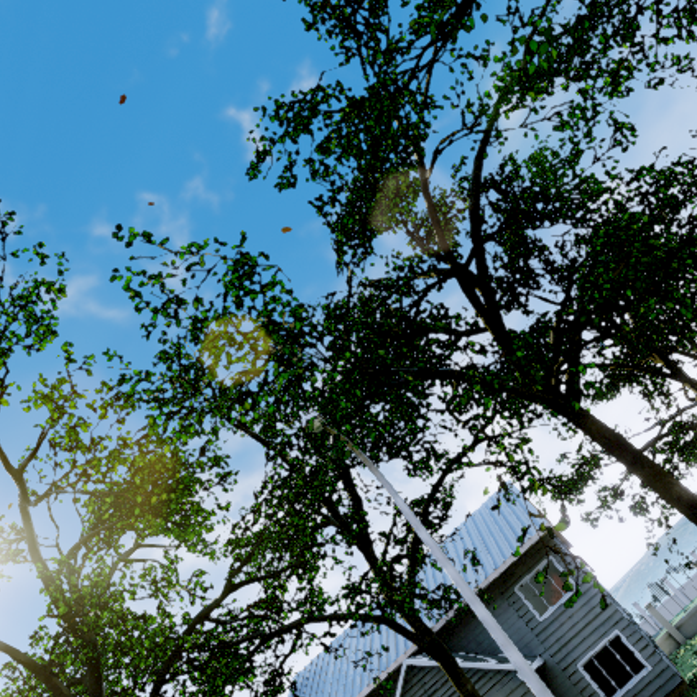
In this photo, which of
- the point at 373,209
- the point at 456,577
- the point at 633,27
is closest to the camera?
the point at 633,27

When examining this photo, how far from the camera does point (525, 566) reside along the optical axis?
22.9 meters

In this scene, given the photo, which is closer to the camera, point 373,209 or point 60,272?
point 60,272

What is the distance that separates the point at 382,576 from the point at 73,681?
9314 mm

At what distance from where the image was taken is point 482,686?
1954 centimetres

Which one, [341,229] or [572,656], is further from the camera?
[572,656]

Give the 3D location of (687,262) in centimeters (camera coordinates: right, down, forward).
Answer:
(496, -135, 802)

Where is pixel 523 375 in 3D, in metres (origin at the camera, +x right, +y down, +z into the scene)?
(3.88, 0.49, 12.32)

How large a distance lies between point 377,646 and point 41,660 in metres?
14.5

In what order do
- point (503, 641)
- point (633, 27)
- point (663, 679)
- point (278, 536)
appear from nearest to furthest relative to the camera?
point (633, 27) < point (503, 641) < point (278, 536) < point (663, 679)

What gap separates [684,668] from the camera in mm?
23574

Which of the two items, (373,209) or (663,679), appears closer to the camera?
(373,209)

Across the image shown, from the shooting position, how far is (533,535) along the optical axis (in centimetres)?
2260

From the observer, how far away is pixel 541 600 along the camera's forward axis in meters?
22.3

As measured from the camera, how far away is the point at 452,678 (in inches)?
612

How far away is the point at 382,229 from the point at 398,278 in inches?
70.7

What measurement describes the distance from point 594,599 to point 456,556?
6334 millimetres

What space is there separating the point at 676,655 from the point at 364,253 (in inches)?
1049

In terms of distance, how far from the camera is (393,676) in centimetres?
2348

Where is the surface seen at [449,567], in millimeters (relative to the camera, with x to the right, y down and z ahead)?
(1897, 4149, 10951)

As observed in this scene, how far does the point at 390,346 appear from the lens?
43.6ft

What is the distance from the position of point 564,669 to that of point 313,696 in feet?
38.2

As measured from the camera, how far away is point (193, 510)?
54.4ft
